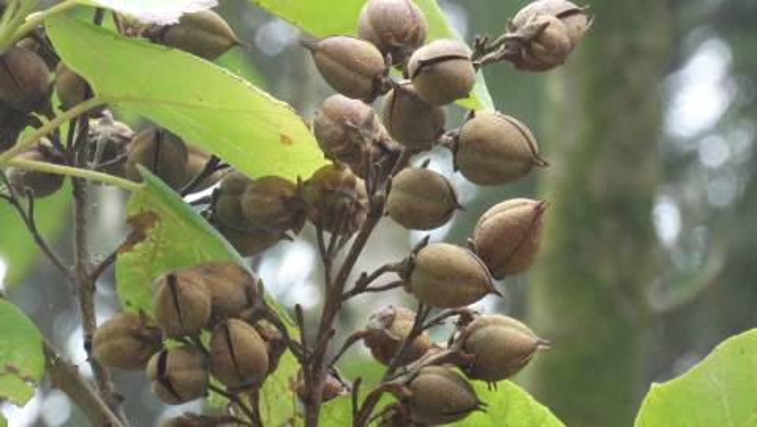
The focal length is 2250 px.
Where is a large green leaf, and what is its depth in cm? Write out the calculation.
Location: (192, 98)
Endpoints: (46, 26), (321, 165)
Size in the image = sqrt((321 - 46)^2 + (165 - 26)^2) = 308 px
Real size: about 13.0 cm
Distance = focal length * real size / size in the image = 2250 * 13.0 / 308 = 95.0 cm
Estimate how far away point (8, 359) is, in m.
0.956
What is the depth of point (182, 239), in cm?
98.7
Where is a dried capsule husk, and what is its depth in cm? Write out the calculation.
Location: (448, 277)
Endpoints: (410, 272), (493, 285)
Size in the image = sqrt((493 - 410)^2 + (285 - 272)^2) = 84 px
Real size: about 3.4 cm
Distance = focal length * real size / size in the image = 2250 * 3.4 / 84 = 91.1 cm
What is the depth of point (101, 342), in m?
0.932
